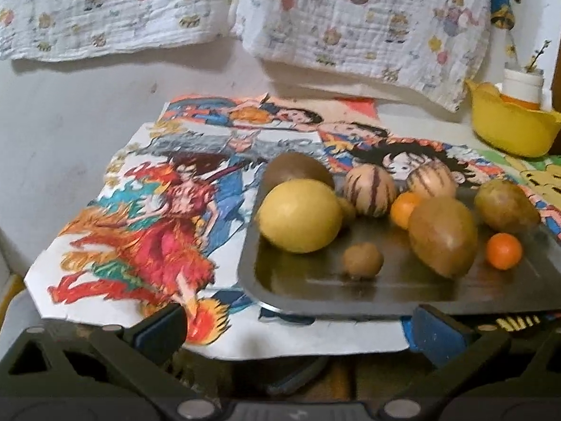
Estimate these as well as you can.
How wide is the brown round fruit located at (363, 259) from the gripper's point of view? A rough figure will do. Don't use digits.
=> three centimetres
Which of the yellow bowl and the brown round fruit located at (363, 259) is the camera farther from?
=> the yellow bowl
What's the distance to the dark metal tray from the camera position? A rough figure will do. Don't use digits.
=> twenty-four centimetres
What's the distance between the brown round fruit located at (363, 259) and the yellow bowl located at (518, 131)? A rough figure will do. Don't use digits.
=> forty-seven centimetres
